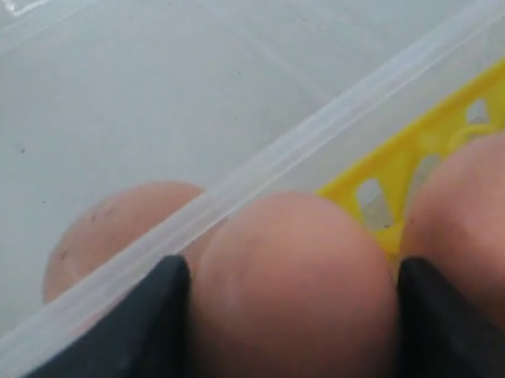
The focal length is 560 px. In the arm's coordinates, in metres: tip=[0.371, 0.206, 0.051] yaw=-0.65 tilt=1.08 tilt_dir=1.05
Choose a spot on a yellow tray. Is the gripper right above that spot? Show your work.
Yellow tray: pixel (449, 124)
Going straight down, the gripper lands at: (286, 311)
Gap right in the picture: about 0.047 m
Gap up in the picture: about 0.069 m
Picture right, in the arm's axes = (cos(yaw), sin(yaw)) = (cos(-0.65), sin(-0.65)) = (0.796, -0.605)
Picture up, in the arm's axes = (-sin(yaw), cos(yaw)) = (0.605, 0.796)
Move = gap right * picture right + gap up * picture up = 0.047 * (0.796, -0.605) + 0.069 * (0.605, 0.796) = (0.079, 0.026) m
Target = tip + move = (0.371, 0.206) + (0.079, 0.026) = (0.450, 0.232) m
Length of the move = sqrt(0.079^2 + 0.026^2) = 0.083 m
Lined up (within 0.02 m)? 0.083 >= 0.02, so no
